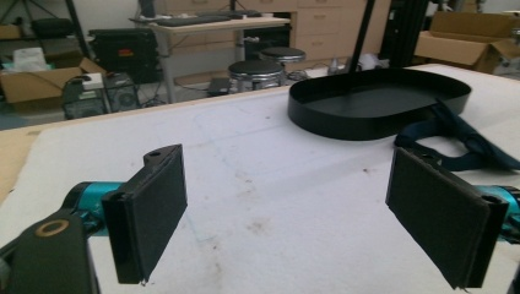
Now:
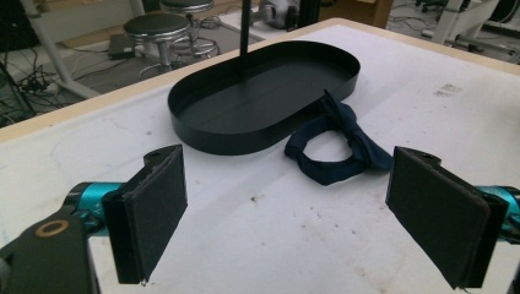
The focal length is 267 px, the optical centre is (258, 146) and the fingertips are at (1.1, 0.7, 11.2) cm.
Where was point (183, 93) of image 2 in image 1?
[301, 92]
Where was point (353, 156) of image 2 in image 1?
[472, 149]
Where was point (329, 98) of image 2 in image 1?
[441, 106]
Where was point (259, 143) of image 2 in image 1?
[367, 134]
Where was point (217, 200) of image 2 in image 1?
[332, 165]
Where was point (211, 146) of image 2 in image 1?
[324, 129]
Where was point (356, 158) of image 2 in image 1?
[475, 150]
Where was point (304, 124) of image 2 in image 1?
[414, 123]
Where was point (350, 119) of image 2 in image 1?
[465, 123]
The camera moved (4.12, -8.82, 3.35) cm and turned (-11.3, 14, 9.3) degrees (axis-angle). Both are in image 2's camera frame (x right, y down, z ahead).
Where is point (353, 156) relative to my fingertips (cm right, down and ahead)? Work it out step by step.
Match in image 1: (472, 149)
Lens distortion: small
Without the rotation = (472, 149) rotated by (11.3, -14, -9.3) degrees = (379, 73)
Disparity in y = 73 - 156 = -83 px
Pixels from centre = 73 - 146 = -73 px
Depth = (focal length * move down - pixels from centre * move ahead) / disparity = (267 * (-8.82) - (-73) * 3.35) / (-83) = (-2354.94 - (-244.55)) / (-83) = -2110.39 / (-83) = 25.4 cm
Right of the camera = (x - centre x) * depth / focal length = (353 - 258) * 25.4 / 267 = 9.0 cm
Down from the camera = (y - centre y) * depth / focal length = (156 - 146) * 25.4 / 267 = 1.0 cm
Offset = (right, down, depth) - fingertips = (9.0, 1.0, 25.4) - (1.1, 0.7, 11.2) = (7.9, 0.3, 14.2) cm
Between the fingers? no
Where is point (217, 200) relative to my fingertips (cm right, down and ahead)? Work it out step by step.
Match in image 1: (332, 165)
Lens distortion: small
Without the rotation = (332, 165) rotated by (11.3, -14, -9.3) degrees = (263, 106)
Disparity in y = 106 - 200 = -94 px
Pixels from centre = 106 - 146 = -40 px
Depth = (focal length * move down - pixels from centre * move ahead) / disparity = (267 * (-8.82) - (-40) * 3.35) / (-94) = (-2354.94 - (-134)) / (-94) = -2220.94 / (-94) = 23.6 cm
Right of the camera = (x - centre x) * depth / focal length = (217 - 258) * 23.6 / 267 = -3.6 cm
Down from the camera = (y - centre y) * depth / focal length = (200 - 146) * 23.6 / 267 = 4.8 cm
Offset = (right, down, depth) - fingertips = (-3.6, 4.8, 23.6) - (1.1, 0.7, 11.2) = (-4.7, 4.1, 12.4) cm
Between the fingers? no
